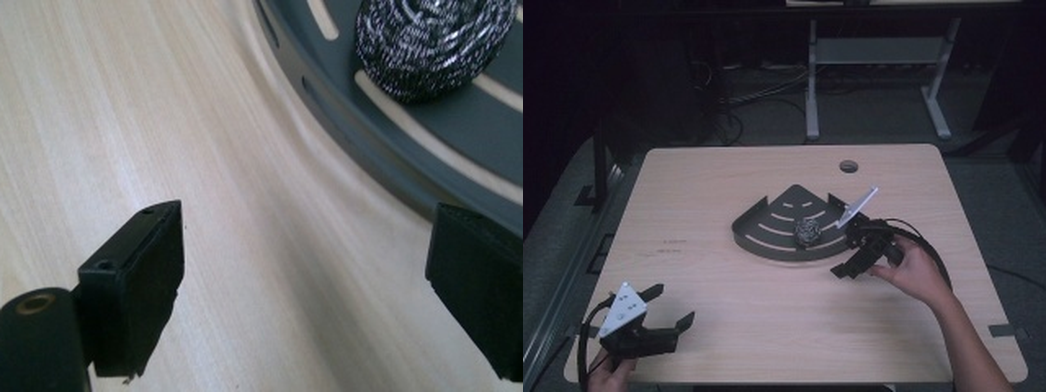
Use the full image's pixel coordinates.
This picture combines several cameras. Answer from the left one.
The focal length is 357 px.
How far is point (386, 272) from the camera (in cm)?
15.4
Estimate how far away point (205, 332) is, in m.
0.156
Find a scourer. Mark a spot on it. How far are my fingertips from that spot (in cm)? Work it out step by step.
Where the fingertips would meet: at (299, 216), depth ≈ 11.2 cm
Scourer: at (433, 43), depth ≈ 13.2 cm
Forward = object depth − fingertip depth = 13.2 − 11.2 = 2.0 cm
Right of the fingertips ≈ 5.2 cm
Down from the fingertips ≈ -6.4 cm
Distance = √(forward² + right² + down²) = √(2.0² + 5.2² + (-6.4)²) = 8.5 cm
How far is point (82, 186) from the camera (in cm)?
17.6
